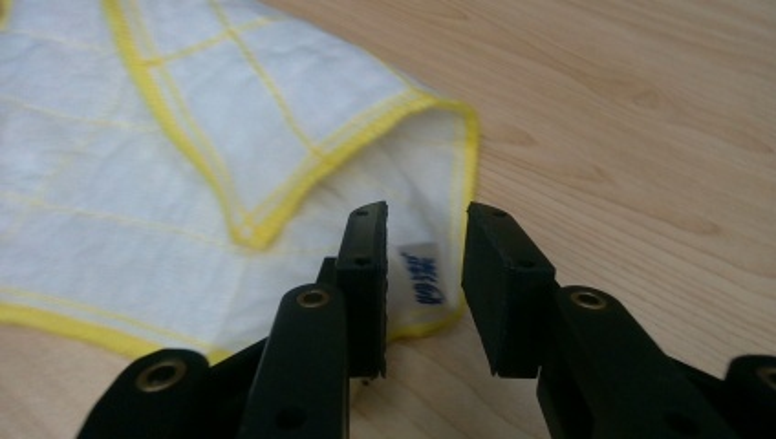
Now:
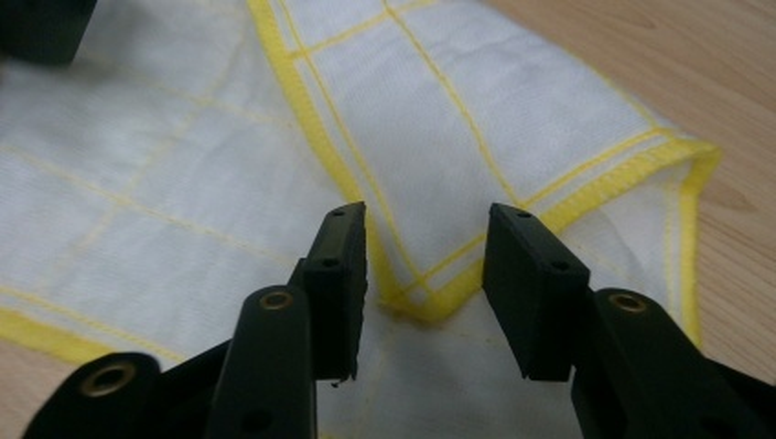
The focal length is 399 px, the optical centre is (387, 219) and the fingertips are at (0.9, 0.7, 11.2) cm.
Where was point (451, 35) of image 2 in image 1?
[272, 43]
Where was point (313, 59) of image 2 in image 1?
[166, 67]
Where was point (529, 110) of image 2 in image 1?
[324, 86]
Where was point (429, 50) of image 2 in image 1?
[255, 54]
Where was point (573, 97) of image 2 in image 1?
[357, 75]
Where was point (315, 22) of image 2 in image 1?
[168, 39]
